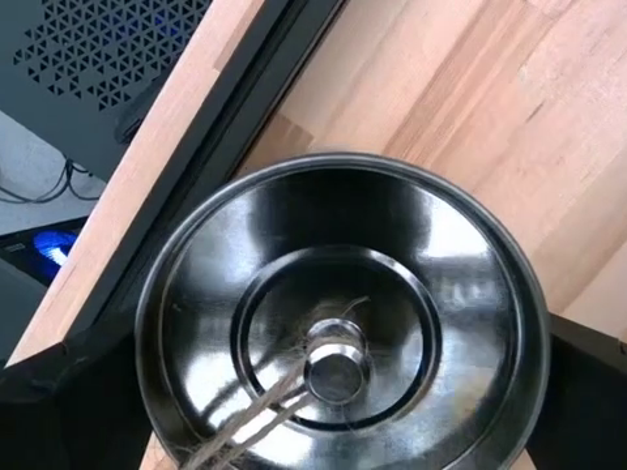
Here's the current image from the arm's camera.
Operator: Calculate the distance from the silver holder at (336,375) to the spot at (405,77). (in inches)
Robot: 4.5 inches.
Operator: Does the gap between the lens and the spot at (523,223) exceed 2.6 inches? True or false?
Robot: True.
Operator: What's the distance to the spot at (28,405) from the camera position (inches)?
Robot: 2.1 inches.
